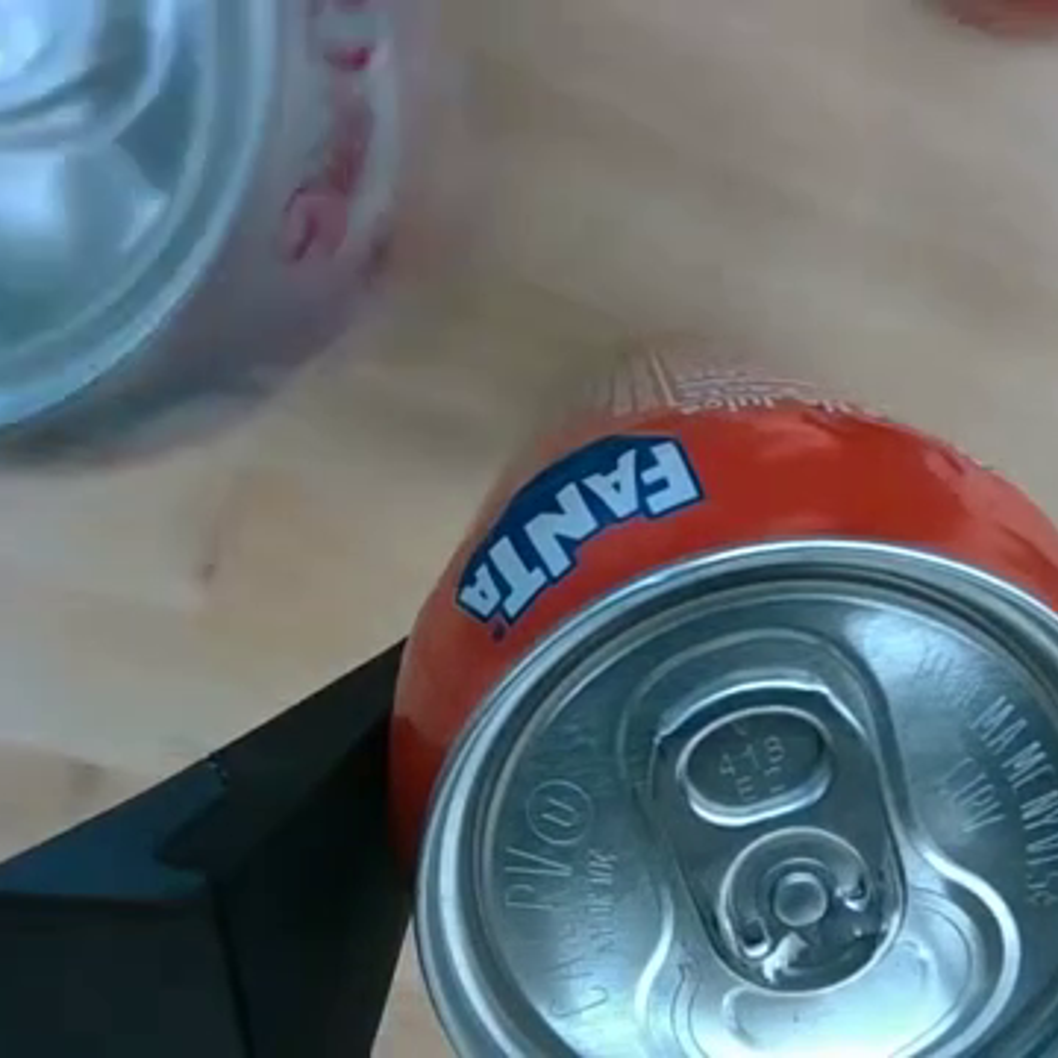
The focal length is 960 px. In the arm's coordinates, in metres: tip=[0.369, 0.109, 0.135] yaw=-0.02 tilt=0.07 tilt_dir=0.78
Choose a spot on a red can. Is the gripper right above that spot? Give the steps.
Red can: pixel (739, 459)
Spot straight below the gripper: (765, 695)
Error right in the picture ≈ -0.007 m
Error up in the picture ≈ 0.033 m
Picture right, in the arm's axes = (cos(yaw), sin(yaw)) = (cos(-0.02), sin(-0.02)) = (1.000, -0.020)
Picture up, in the arm's axes = (-sin(yaw), cos(yaw)) = (0.020, 1.000)
Move = error right × picture right + error up × picture up = -0.007 × (1.000, -0.020) + 0.033 × (0.020, 1.000) = (-0.006, 0.033) m
Goal = tip + move = (0.369, 0.109) + (-0.006, 0.033) = (0.363, 0.142) m
Distance to move = √((-0.006)² + 0.033²) = 0.034 m
Lined up (within 0.02 m)? 0.034 ≥ 0.02, so no
